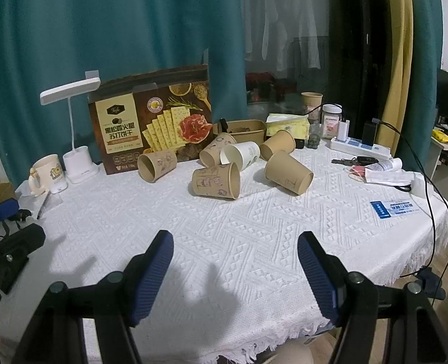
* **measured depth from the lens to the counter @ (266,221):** 374 mm.
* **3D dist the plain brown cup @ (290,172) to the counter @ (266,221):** 110 mm.
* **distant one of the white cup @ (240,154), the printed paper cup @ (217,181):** The white cup.
